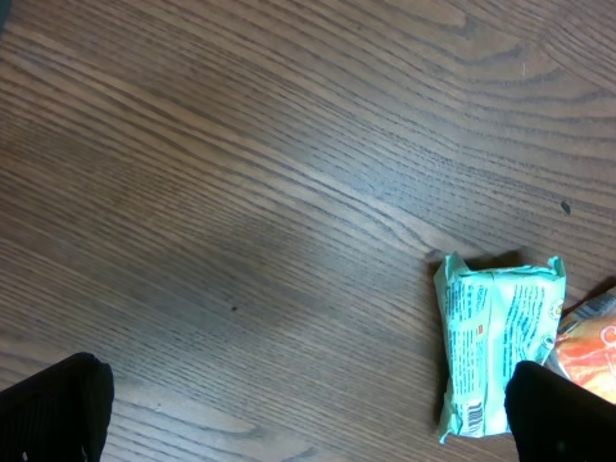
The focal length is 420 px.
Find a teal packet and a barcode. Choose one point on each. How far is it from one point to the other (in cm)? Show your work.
Teal packet: pixel (499, 303), depth ≈ 23.9 cm
Barcode: pixel (476, 408), depth ≈ 25.1 cm
Offset across the image ≈ 6.6 cm
Depth offset = 25.1 - 23.9 = 1.2 cm
Total distance = √(offset across the image² + depth offset²) = √(6.6² + 1.2²) = 6.7 cm
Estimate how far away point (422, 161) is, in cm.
25.5
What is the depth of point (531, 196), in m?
0.264
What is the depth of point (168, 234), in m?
0.246
